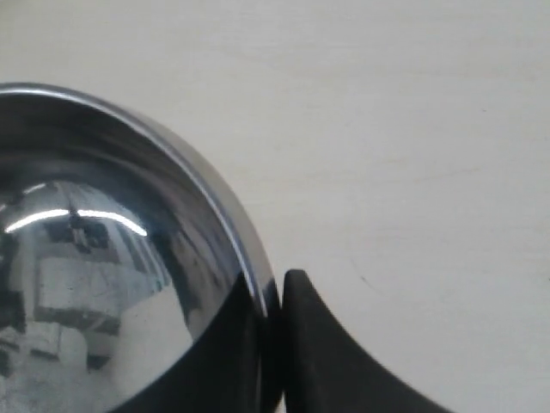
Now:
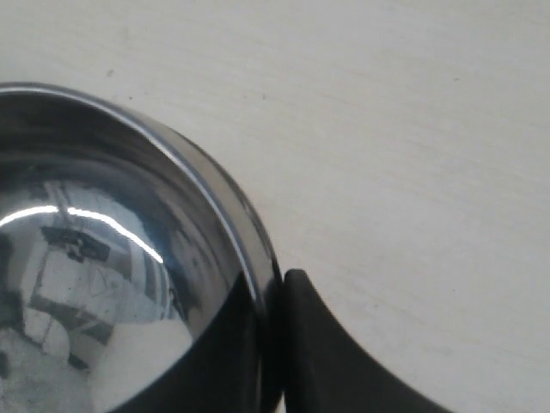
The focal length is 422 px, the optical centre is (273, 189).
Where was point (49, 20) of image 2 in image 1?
out of view
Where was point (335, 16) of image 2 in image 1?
hidden
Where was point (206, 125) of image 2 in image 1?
out of view
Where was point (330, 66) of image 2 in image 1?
hidden
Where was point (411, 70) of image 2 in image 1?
hidden
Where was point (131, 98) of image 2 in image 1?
out of view
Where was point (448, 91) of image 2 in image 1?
hidden
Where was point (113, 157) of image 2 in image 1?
moved
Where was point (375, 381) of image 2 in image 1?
on the gripper
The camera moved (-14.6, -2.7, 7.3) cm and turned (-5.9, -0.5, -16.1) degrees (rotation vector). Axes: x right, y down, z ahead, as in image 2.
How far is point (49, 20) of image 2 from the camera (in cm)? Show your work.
Match in image 1: out of view, so can't triangulate
Depth by eye ≈ 21.7 cm
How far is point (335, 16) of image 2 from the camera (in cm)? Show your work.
Match in image 1: hidden, so can't triangulate
Depth by eye ≈ 18.6 cm
